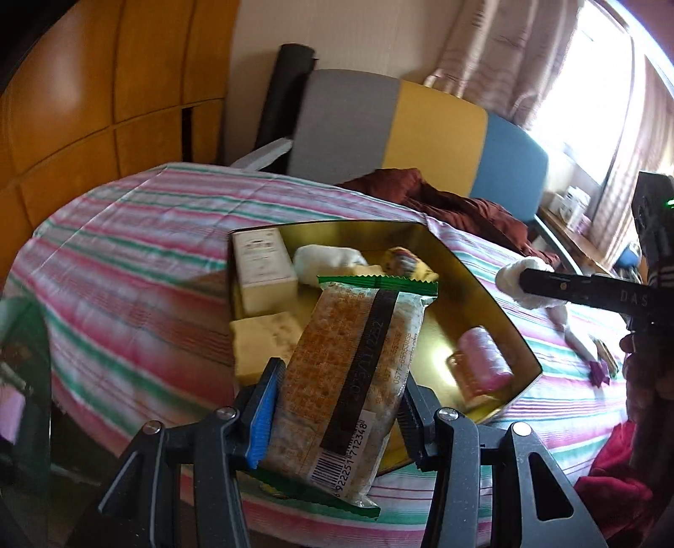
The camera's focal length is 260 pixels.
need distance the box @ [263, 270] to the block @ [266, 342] 7.4 centimetres
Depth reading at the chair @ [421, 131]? 82.3 centimetres
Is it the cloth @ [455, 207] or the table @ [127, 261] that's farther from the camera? the cloth
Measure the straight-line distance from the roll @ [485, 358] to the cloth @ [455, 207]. 52.5 centimetres
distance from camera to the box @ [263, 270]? 24.0 centimetres
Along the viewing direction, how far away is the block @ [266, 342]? 20.1 centimetres
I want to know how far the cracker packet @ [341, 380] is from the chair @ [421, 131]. 104.4 centimetres
